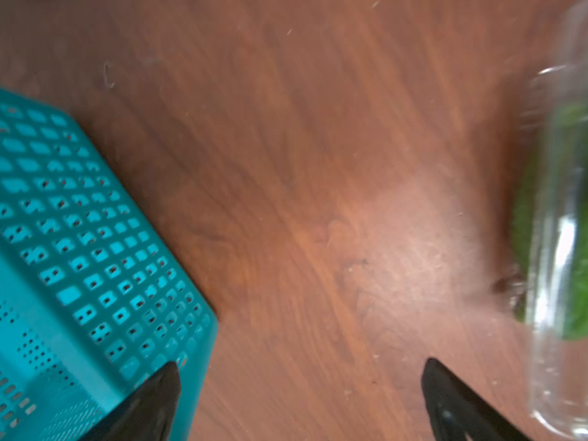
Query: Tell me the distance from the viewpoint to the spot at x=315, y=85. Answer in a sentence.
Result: I'd say 149 millimeters.
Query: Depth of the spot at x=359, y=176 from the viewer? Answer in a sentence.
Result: Its depth is about 159 millimeters.
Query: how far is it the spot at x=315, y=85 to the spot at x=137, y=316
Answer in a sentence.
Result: They're about 160 millimeters apart.
